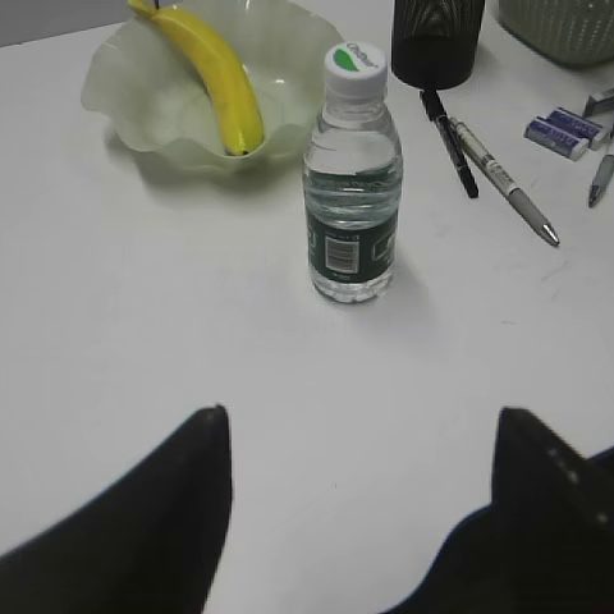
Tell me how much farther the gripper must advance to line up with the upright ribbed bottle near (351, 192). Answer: 24.2 cm
